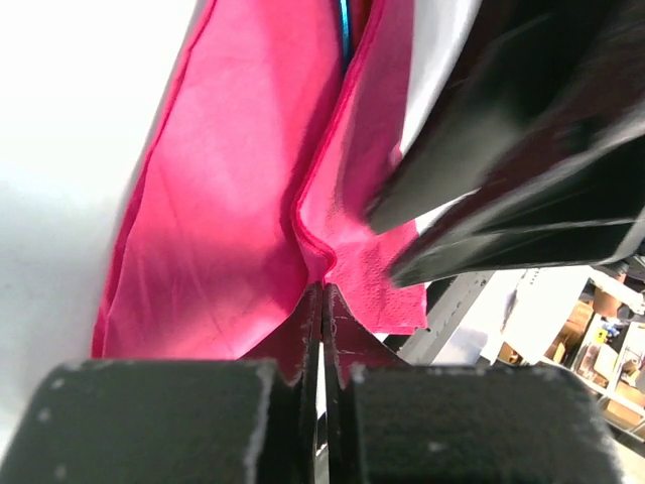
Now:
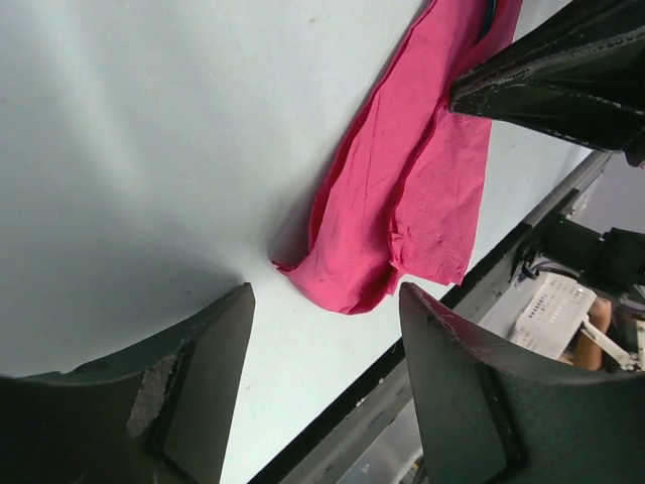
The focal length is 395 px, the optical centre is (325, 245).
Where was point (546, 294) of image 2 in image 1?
hidden
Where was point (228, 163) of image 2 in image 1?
out of view
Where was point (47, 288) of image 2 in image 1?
out of view
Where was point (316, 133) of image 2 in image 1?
[50, 249]
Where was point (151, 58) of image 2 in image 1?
out of view
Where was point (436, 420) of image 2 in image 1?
on the gripper
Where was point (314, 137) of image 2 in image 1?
[48, 255]
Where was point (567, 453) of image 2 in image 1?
on the gripper
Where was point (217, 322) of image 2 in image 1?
on the gripper
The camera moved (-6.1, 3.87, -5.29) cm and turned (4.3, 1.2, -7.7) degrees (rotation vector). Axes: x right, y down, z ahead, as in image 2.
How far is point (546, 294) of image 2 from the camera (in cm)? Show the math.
Match in image 1: hidden, so can't triangulate
Depth: about 93.4 cm
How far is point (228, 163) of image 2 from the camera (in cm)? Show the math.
Match in image 1: out of view, so can't triangulate
Depth: about 11.8 cm
